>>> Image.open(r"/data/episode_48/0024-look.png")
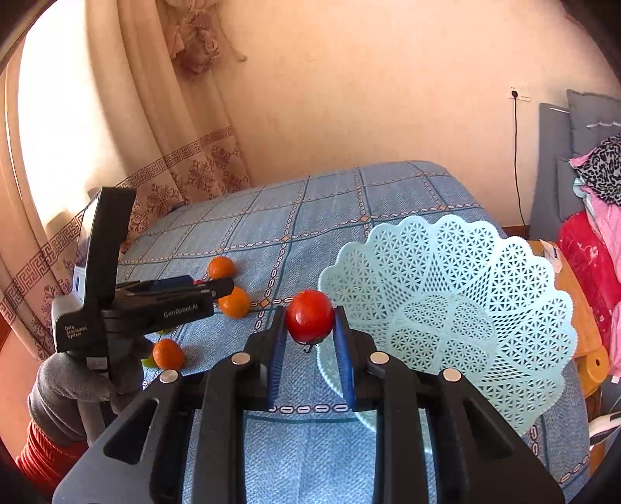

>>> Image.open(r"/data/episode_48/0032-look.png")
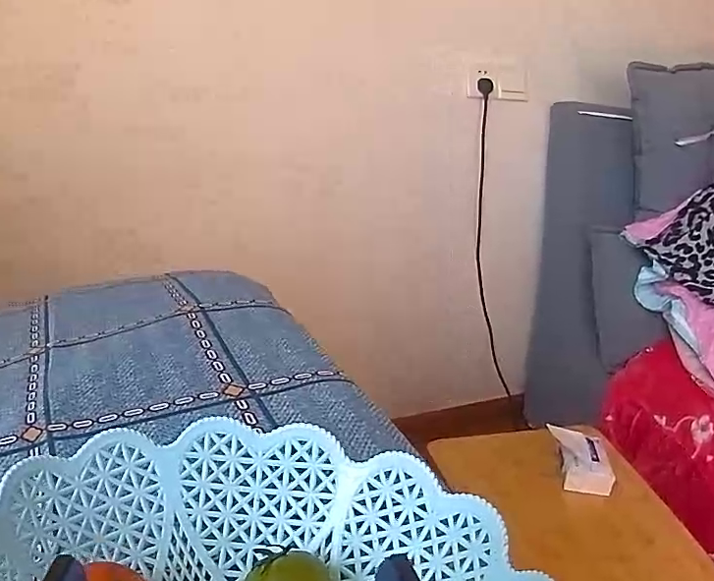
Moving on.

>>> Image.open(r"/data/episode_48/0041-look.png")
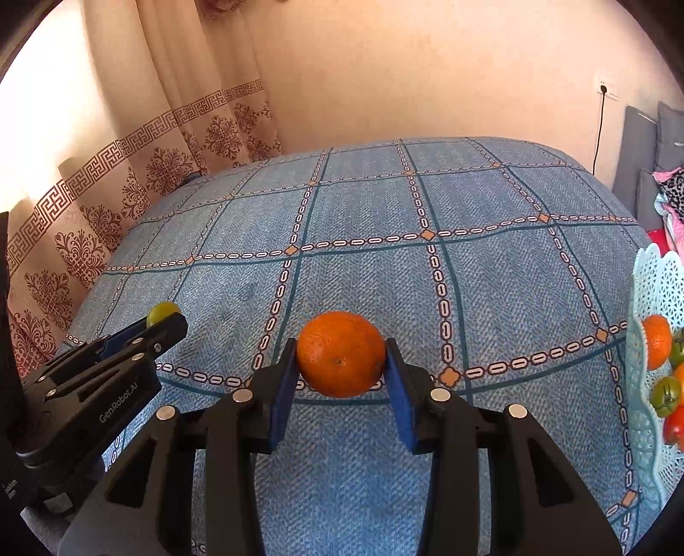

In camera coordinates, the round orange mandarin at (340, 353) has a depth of 0.101 m.
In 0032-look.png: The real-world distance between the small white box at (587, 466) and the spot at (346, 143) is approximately 0.782 m.
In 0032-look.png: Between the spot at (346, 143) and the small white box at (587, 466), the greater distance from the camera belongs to the spot at (346, 143).
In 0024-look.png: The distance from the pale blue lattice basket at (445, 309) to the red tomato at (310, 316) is 0.155 m.
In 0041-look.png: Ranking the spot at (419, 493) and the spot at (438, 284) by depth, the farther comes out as the spot at (438, 284).
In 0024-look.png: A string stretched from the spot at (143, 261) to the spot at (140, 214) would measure 0.252 m.
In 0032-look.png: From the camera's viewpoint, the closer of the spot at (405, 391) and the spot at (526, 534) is the spot at (526, 534).
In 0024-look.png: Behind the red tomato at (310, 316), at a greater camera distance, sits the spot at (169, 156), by 0.614 m.
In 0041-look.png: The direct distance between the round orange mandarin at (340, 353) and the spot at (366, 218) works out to 0.179 m.
